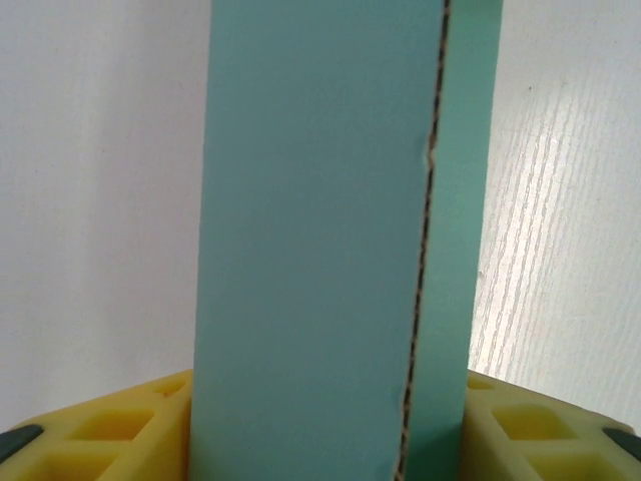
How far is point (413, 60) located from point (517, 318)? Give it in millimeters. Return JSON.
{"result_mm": 147}
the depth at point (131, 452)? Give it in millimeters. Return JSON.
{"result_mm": 58}
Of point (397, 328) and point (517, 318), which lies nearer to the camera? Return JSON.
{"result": "point (397, 328)"}
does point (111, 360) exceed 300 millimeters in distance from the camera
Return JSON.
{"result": false}
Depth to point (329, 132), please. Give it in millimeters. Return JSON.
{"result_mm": 65}
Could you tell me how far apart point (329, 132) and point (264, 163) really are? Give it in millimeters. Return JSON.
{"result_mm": 12}
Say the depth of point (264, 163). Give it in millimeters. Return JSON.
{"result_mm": 68}
